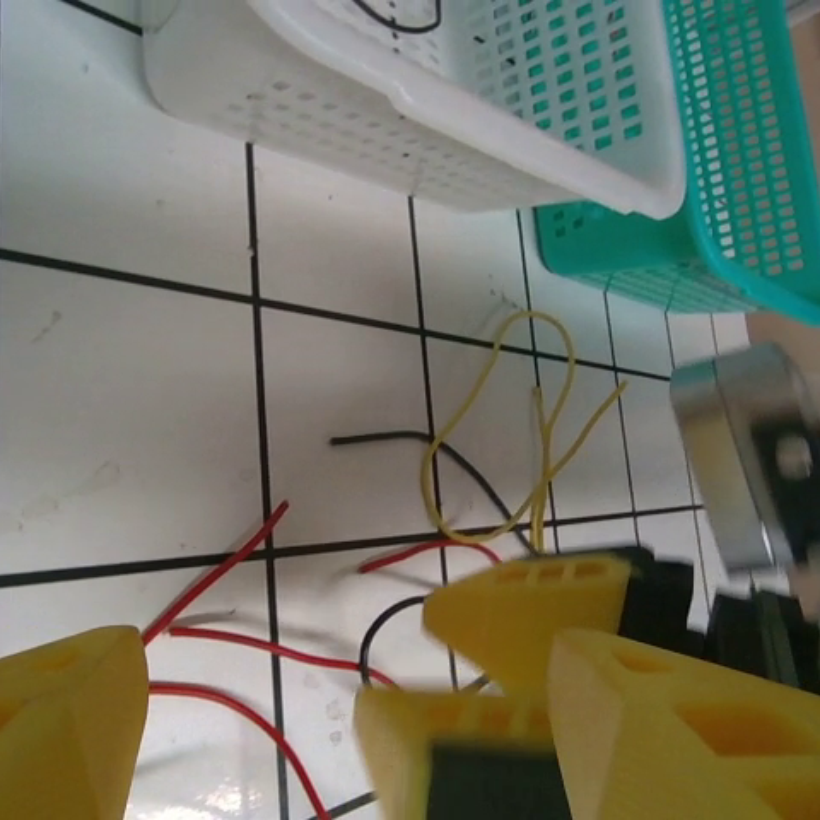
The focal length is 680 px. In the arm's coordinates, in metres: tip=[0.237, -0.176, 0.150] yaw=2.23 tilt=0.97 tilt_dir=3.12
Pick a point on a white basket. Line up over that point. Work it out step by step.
White basket: pixel (533, 101)
Spot straight below the gripper: (14, 617)
Gap right in the image ≈ 0.218 m
Gap up in the image ≈ 0.256 m
Image right, in the arm's axes = (cos(yaw), sin(yaw)) = (cos(2.23), sin(2.23)) = (-0.612, 0.790)
Image up, in the arm's axes = (-sin(yaw), cos(yaw)) = (-0.790, -0.612)
Move = gap right × image right + gap up × image up = 0.218 × (-0.612, 0.790) + 0.256 × (-0.790, -0.612) = (-0.336, 0.016) m
Goal = tip + move = (0.237, -0.176) + (-0.336, 0.016) = (-0.099, -0.160) m
Length of the move = √((-0.336)² + 0.016²) = 0.336 m
Lined up to begin with (within 0.02 m)? 0.336 ≥ 0.02, so no
